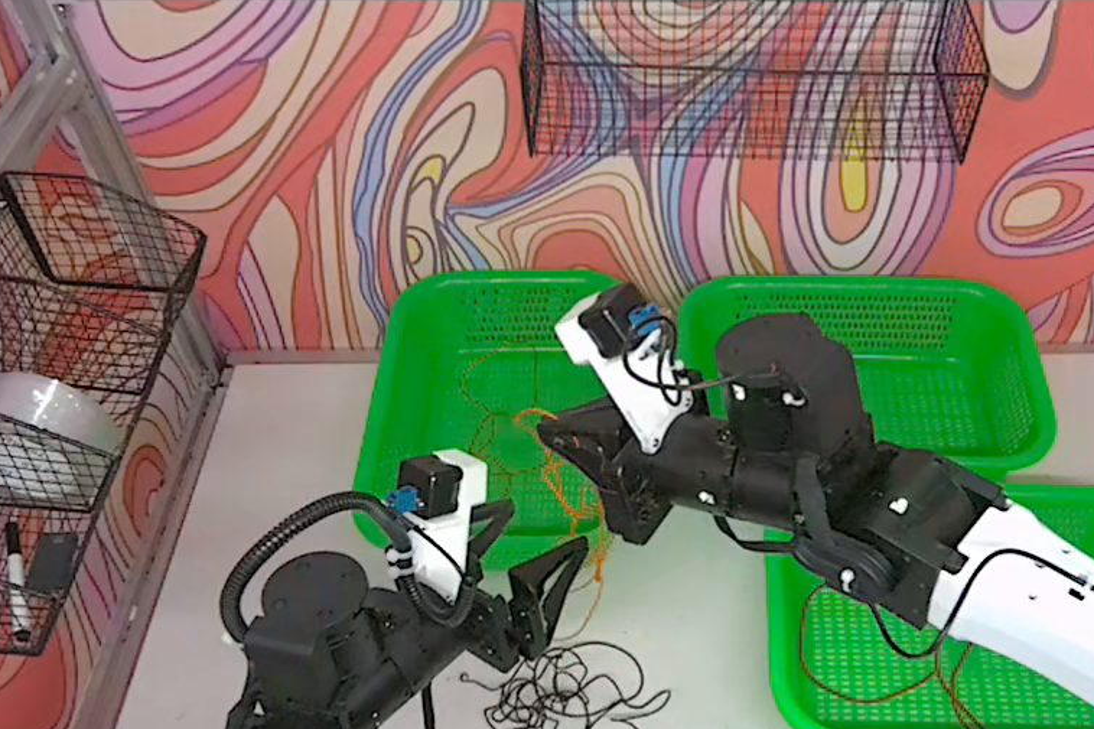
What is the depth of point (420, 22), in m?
0.98
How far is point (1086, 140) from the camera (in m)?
1.09
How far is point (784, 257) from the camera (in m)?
1.19
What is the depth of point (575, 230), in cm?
115.9
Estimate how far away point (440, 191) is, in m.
1.12
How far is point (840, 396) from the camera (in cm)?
53.8
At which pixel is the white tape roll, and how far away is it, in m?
(59, 432), 0.715 m
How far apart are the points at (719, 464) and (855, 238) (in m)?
0.65
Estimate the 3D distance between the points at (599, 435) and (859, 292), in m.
0.64
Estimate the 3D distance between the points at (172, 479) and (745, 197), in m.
0.70
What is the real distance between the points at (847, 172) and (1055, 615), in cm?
72.7
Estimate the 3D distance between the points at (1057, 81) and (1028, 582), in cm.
71.1
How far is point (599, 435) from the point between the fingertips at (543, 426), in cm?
7.4
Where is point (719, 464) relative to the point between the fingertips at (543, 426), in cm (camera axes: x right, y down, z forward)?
11.2, 2.4, -9.5
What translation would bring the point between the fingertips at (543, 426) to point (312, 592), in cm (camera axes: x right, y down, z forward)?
-11.2, 9.4, -11.9
